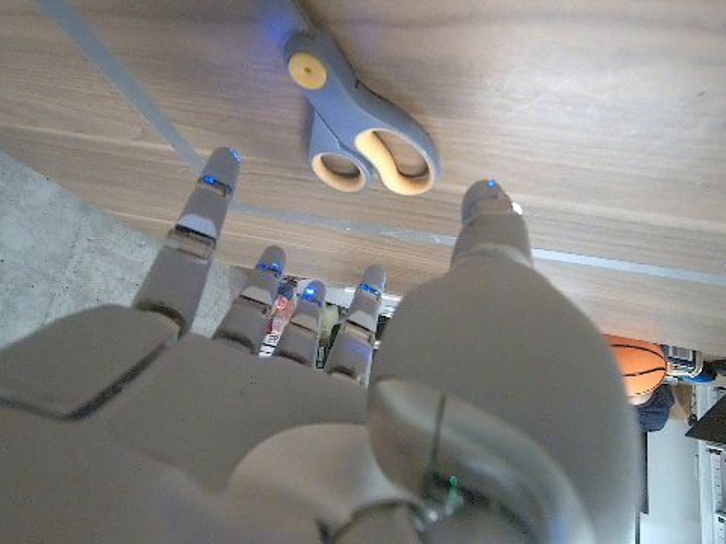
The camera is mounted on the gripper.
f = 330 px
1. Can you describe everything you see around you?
My grey robotic hand, with small blue lights on its fingers, is reaching over a wood-grain tabletop where a pair of grey and yellow scissors lies. Thin grey strips run across the tabletop. Beyond its edge there is a grey floor on the left, and an orange ball with black lines among other items on the right.
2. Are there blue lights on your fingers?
Yes, small blue ones.
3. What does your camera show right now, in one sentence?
It shows my grey robotic hand held open near a pair of scissors on a wooden surface, with some clutter beyond the edge.
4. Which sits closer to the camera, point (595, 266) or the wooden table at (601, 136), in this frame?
wooden table at (601, 136)
